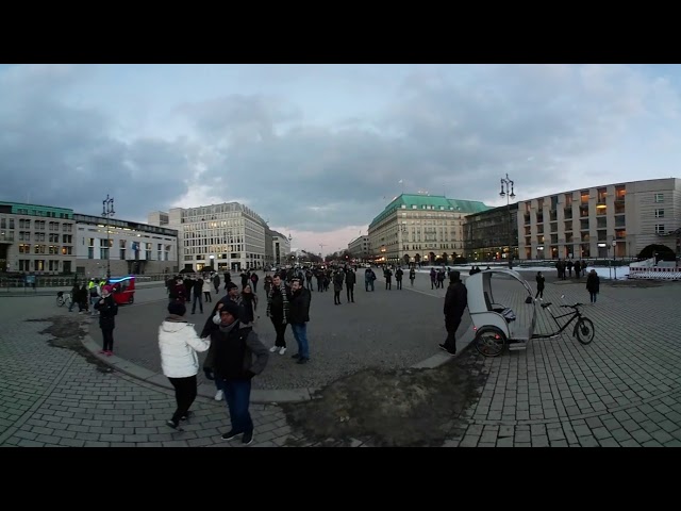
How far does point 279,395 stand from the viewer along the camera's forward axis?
15.2ft

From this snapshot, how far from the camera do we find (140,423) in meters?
3.94

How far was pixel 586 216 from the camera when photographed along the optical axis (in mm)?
71438

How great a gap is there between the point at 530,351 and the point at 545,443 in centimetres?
384

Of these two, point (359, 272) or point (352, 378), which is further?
point (359, 272)

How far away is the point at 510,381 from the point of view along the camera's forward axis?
502 cm

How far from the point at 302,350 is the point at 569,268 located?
33.3m

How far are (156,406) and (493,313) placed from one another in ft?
21.7

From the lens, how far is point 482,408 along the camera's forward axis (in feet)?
13.6

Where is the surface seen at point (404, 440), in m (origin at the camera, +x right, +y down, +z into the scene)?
(0.77, 2.21, 3.48)

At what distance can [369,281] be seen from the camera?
2352 cm

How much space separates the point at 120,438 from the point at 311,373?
9.85 ft

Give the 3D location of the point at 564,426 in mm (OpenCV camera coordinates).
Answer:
(2741, 2090, 3551)

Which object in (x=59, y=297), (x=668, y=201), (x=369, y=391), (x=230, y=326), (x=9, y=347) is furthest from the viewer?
(x=668, y=201)

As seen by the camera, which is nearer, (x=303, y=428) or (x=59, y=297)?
(x=303, y=428)

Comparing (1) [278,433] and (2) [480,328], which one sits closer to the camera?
(1) [278,433]

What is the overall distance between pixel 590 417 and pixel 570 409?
248mm

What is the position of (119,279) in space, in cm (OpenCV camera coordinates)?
(-1420, 154, 1866)

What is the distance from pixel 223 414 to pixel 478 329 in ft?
17.4

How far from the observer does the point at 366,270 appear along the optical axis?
24250 mm

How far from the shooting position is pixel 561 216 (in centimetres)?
7612

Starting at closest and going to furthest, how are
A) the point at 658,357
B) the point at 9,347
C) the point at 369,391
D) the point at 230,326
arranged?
1. the point at 230,326
2. the point at 369,391
3. the point at 658,357
4. the point at 9,347

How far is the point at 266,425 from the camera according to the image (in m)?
3.85
